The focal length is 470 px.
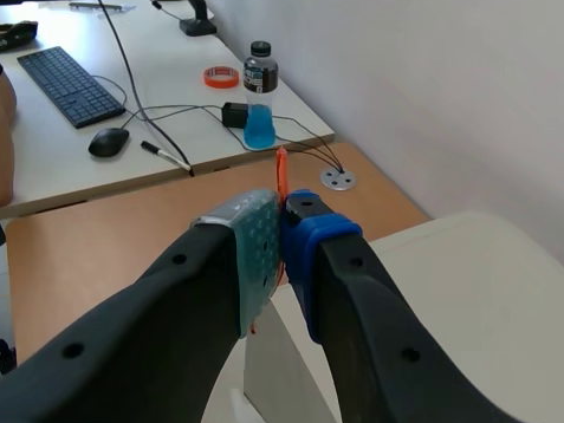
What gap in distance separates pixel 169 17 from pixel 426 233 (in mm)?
1368

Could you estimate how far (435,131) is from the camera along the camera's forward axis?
0.802 metres

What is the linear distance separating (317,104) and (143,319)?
44.40 inches

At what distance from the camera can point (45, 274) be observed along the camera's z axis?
752 mm

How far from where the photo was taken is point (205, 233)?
0.333 ft

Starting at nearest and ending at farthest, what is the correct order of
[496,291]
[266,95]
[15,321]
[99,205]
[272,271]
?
1. [272,271]
2. [496,291]
3. [15,321]
4. [99,205]
5. [266,95]

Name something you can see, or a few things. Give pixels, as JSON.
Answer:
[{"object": "small orange handle", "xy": [283, 167]}]

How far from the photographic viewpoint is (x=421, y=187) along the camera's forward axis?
881mm

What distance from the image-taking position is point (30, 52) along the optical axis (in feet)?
4.289

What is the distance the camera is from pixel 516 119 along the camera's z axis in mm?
641

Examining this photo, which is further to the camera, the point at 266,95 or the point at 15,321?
the point at 266,95

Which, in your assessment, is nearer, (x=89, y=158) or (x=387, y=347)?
(x=387, y=347)

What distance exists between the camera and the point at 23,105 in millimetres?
1105

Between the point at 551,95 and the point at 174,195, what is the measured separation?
661 millimetres

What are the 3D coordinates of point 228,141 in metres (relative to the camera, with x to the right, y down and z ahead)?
(-0.115, -0.155, 1.031)

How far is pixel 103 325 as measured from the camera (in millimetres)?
72

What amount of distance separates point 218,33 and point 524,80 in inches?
48.58

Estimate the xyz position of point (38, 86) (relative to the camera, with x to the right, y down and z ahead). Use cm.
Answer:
(-59.2, -30.6, 117.2)
